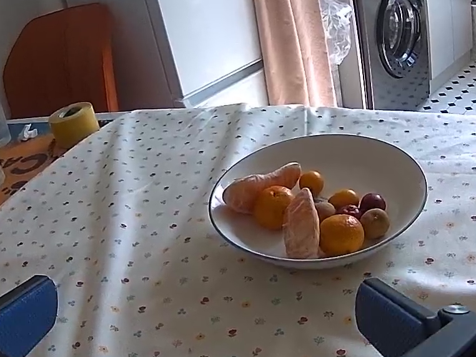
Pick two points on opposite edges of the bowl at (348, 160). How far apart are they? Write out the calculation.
Physical size ~ 20.2 cm
Edge pixels: (209, 201), (425, 201)
Size in the image = 425 - 209 = 216 px
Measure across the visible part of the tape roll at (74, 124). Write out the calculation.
Physical size ~ 7.8 cm
Edge pixels: (53, 134), (95, 115)
Size in the image = sqrt((95 - 53)**2 + (134 - 115)**2) = 46 px
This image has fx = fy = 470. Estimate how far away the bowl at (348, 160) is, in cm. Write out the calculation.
Depth = focal length * physical size / size in the image = 470 * 20.2 / 216 = 44.0 cm
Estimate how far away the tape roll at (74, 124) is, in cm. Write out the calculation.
Depth = focal length * physical size / size in the image = 470 * 7.8 / 46 = 79.7 cm
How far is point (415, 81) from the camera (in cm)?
202.9
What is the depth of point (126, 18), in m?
1.268
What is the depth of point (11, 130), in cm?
90.3
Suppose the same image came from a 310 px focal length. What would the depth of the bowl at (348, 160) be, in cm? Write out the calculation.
Depth = focal length * physical size / size in the image = 310 * 20.2 / 216 = 29.0 cm
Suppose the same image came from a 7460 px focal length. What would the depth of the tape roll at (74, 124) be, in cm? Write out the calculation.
Depth = focal length * physical size / size in the image = 7460 * 7.8 / 46 = 1265.0 cm
